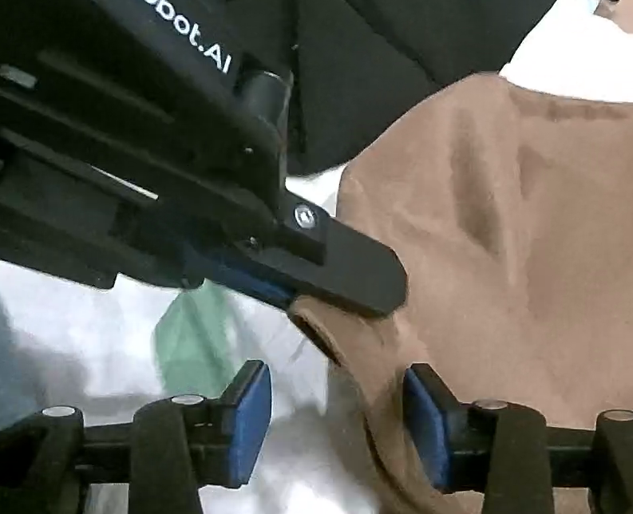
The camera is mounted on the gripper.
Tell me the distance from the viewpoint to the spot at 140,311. Depth: 24.8cm.
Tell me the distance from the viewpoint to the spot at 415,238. Depth: 23.9cm.
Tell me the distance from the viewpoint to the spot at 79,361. Depth: 24.1cm.
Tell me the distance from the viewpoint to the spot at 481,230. Depth: 24.7cm.
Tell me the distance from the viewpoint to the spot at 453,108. Depth: 27.4cm.
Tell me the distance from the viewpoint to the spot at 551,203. Depth: 25.4cm.
